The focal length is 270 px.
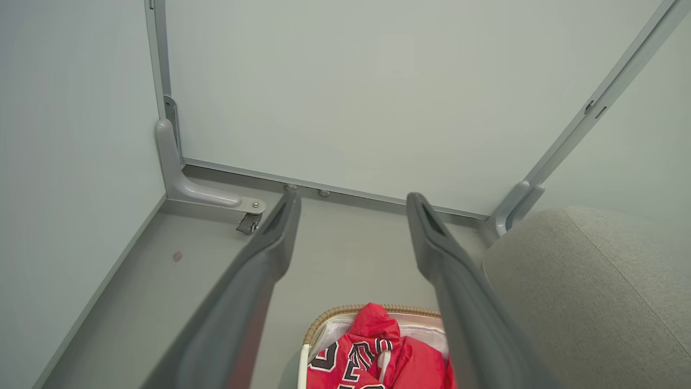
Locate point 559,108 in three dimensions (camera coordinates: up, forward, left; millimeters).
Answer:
(189, 641, -532)

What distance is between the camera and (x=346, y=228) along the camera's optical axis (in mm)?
745

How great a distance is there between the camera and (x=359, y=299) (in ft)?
1.94

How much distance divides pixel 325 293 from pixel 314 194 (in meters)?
0.32

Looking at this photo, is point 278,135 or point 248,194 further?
point 248,194

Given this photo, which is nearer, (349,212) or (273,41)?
(273,41)

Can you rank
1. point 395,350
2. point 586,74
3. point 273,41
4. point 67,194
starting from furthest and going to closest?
1. point 586,74
2. point 273,41
3. point 395,350
4. point 67,194

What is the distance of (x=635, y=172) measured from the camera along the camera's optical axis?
774 mm

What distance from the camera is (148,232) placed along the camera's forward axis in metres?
0.57

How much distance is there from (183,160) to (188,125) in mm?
105

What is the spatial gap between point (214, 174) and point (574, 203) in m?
1.15

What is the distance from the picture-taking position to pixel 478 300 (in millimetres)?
62

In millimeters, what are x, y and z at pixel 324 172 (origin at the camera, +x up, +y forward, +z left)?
(35, 715, 58)

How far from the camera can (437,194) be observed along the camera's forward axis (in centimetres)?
79.2

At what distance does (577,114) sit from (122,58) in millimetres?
950

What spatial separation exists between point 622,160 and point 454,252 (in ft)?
3.41

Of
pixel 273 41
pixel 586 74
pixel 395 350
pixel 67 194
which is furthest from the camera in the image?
pixel 586 74

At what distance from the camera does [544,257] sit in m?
0.47

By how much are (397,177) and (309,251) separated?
316 millimetres

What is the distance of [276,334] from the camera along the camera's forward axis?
0.49 m

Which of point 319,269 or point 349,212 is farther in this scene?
point 349,212

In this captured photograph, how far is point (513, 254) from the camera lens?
0.54 metres

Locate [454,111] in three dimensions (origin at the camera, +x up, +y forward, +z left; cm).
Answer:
(17.7, 62.8, -25.9)
